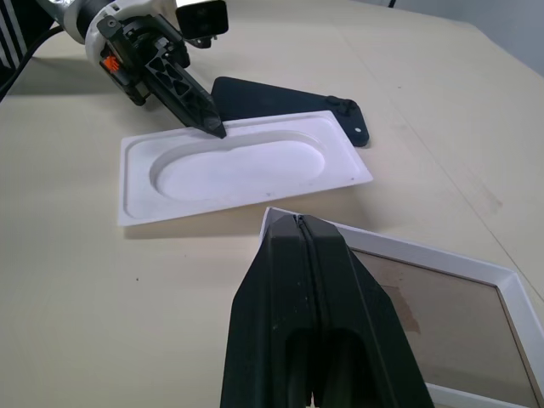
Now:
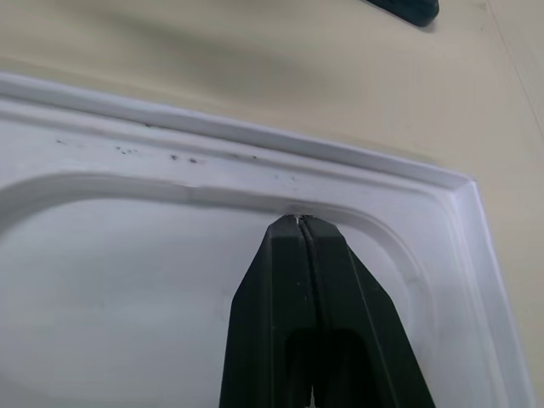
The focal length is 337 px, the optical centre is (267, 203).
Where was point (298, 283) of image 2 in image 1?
on the gripper
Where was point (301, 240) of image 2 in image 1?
on the gripper
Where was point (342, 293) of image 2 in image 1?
on the gripper
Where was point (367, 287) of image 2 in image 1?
on the gripper
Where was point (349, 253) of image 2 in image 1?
on the gripper
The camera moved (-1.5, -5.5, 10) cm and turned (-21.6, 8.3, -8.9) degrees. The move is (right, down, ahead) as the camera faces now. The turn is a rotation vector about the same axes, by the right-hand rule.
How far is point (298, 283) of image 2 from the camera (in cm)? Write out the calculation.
In image 1: it moves with the camera, so can't triangulate
Estimated depth ≈ 6.4 cm
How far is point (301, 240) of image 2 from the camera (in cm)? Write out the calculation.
In image 1: it moves with the camera, so can't triangulate
Estimated depth ≈ 7.5 cm
